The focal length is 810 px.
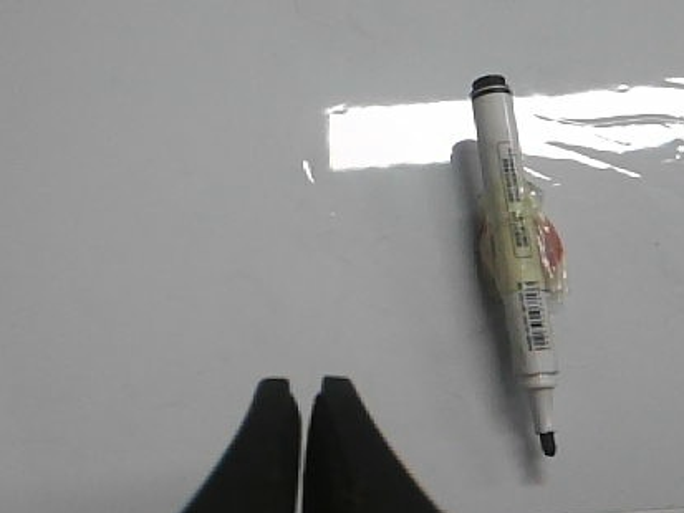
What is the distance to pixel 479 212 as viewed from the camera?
1.040ft

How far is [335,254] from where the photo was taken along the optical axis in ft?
1.011

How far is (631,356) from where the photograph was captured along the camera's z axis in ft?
0.995

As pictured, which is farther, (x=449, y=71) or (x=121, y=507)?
(x=449, y=71)

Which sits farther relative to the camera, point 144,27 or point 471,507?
point 144,27

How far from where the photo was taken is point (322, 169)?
0.319 m

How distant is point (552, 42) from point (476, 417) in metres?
0.160

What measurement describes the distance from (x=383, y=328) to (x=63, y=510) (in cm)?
12.5

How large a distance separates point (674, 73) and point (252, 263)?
191mm

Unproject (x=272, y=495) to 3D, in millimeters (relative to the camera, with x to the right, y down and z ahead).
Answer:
(-7, 24, 83)

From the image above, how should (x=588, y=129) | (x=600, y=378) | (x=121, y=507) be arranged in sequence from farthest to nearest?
(x=588, y=129) → (x=600, y=378) → (x=121, y=507)

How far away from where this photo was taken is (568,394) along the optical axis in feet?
0.975

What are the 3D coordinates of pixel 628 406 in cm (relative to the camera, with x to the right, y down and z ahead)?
(10.0, 5.2, 29.8)

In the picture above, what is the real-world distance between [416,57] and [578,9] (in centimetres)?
7.4

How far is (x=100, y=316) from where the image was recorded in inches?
11.66

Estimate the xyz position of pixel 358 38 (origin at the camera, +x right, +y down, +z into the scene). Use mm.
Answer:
(7, -91, 338)

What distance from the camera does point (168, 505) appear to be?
0.913 ft

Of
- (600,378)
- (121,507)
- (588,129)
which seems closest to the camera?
(121,507)

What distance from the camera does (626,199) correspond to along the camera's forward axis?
323mm

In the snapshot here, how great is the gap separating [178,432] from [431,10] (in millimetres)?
200

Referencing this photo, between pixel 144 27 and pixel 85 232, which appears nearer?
pixel 85 232

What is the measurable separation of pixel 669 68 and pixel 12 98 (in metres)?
0.269

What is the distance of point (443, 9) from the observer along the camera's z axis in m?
0.345
